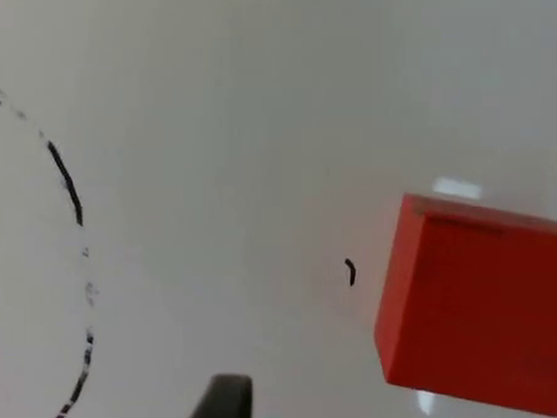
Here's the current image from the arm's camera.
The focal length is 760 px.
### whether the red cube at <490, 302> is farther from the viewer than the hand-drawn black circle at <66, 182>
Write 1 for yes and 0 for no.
0

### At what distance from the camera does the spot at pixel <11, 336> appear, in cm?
26.3 centimetres

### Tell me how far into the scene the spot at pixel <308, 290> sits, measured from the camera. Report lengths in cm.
25.5 centimetres

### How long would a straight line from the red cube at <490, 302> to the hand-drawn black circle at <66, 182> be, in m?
0.145 metres

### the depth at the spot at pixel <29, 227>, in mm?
260 millimetres

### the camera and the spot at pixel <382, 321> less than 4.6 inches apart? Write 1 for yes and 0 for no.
0

